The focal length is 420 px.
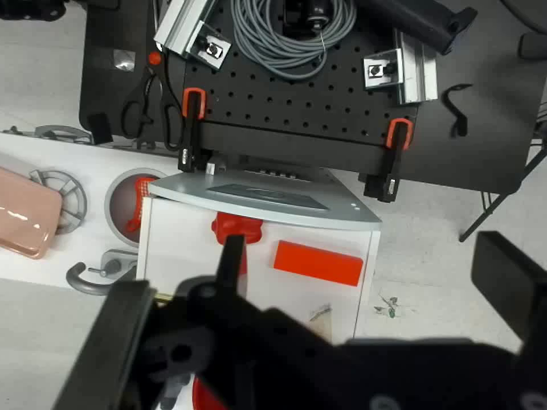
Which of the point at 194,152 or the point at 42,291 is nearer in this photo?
the point at 194,152

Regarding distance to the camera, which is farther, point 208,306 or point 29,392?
point 29,392

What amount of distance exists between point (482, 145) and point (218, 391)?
0.535 metres

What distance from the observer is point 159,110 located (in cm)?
55.8

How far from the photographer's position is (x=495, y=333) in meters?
1.311

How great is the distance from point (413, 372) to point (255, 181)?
1.665 feet

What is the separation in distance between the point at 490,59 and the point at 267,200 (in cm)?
34.0

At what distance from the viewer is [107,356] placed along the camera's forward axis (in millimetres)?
90

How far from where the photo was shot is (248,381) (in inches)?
3.86

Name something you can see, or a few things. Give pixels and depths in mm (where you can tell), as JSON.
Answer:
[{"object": "orange block", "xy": [319, 263], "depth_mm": 436}, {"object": "red pepper-like toy", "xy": [237, 228]}, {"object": "raised curved panel", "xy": [264, 196]}, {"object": "pink tray", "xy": [2, 208], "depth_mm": 831}, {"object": "bowl", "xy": [205, 397]}]

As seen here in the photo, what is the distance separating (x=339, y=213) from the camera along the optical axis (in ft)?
1.459

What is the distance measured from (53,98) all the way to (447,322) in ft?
4.546

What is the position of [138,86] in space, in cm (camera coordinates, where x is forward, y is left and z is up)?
(55.5, 17.7, 15.6)

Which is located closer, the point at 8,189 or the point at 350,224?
the point at 350,224

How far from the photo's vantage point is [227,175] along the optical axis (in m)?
0.602

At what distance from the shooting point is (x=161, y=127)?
0.564 meters

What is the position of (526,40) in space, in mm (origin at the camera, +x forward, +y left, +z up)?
(508, -313, 204)

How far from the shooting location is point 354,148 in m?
0.543
